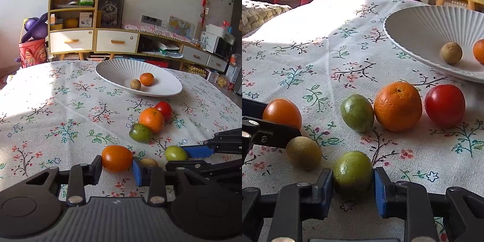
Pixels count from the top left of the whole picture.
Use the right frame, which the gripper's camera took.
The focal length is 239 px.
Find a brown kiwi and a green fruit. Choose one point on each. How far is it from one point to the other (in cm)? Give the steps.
Brown kiwi: pixel (303, 152), depth ≈ 16.7 cm
Green fruit: pixel (353, 169), depth ≈ 13.2 cm
Offset across the image ≈ 3.6 cm
Depth offset = 16.7 - 13.2 = 3.5 cm
Distance = √(offset across the image² + depth offset²) = √(3.6² + 3.5²) = 5.0 cm
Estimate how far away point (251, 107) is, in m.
0.19
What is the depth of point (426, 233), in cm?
6.0
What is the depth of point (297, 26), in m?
0.39
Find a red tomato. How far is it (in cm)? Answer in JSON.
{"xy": [444, 105], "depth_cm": 18.7}
